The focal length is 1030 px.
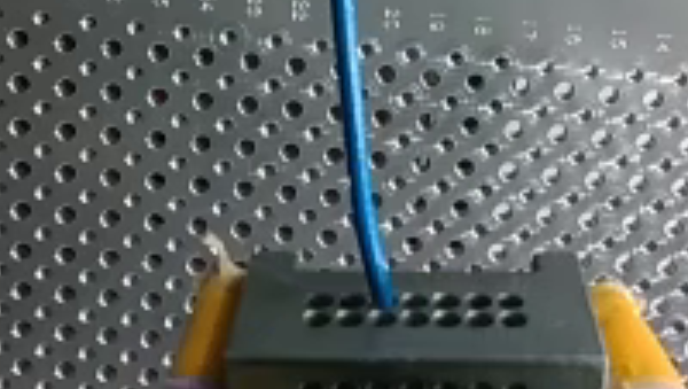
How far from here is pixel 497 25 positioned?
1.456 ft

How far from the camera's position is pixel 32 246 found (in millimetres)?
490

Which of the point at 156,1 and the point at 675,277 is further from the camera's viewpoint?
the point at 675,277

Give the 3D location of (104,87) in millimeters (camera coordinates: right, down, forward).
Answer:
(-105, -47, 462)

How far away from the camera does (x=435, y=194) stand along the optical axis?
472 mm

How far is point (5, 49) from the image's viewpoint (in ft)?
1.503

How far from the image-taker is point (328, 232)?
48.4 centimetres

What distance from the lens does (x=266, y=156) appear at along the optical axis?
470 millimetres

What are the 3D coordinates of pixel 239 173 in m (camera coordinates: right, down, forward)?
(-0.047, -0.009, 0.473)

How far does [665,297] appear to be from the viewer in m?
0.485

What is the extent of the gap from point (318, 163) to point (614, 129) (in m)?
0.134

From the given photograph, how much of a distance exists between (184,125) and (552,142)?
0.544ft

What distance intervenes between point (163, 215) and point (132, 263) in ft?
0.094

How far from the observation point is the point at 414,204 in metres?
0.477

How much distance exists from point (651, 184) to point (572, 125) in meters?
0.047

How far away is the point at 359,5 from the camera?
44.3 cm

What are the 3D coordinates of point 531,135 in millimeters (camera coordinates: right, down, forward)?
(84, -26, 460)

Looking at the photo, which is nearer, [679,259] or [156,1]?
[156,1]

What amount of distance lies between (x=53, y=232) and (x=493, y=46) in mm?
219
